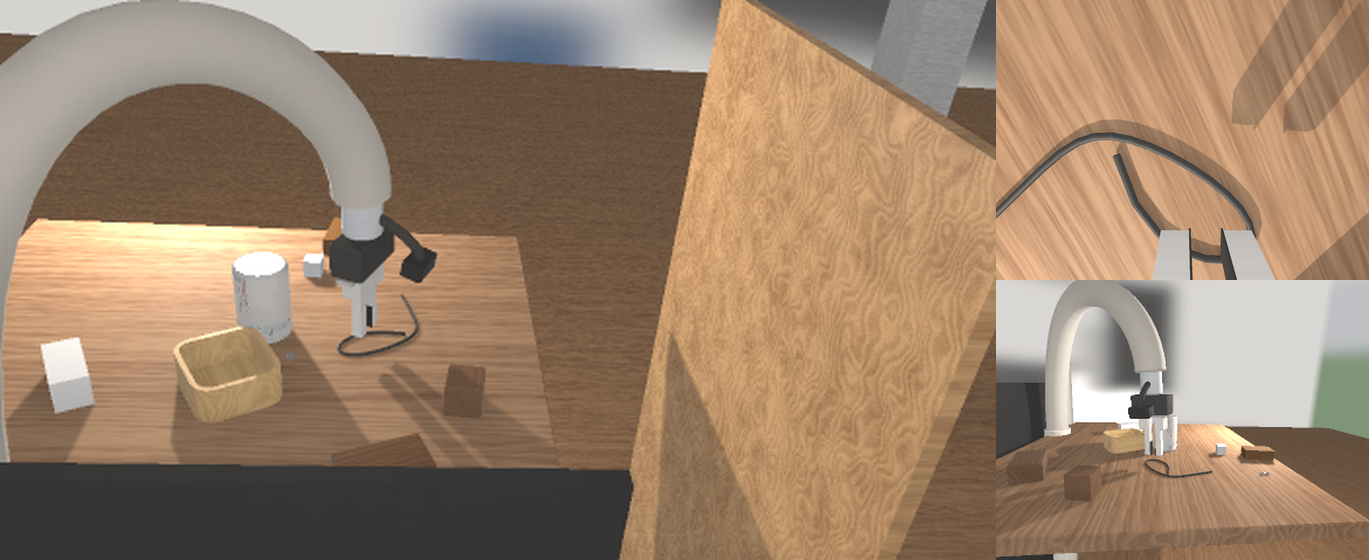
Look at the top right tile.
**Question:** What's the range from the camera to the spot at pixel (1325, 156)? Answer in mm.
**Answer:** 136 millimeters from the camera.

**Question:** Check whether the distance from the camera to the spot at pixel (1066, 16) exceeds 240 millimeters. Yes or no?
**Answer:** no

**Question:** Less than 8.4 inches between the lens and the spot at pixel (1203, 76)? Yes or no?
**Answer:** yes

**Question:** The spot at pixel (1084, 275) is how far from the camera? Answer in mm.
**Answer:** That's 164 millimeters.

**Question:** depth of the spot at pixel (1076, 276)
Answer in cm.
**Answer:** It's 16.5 centimeters away.

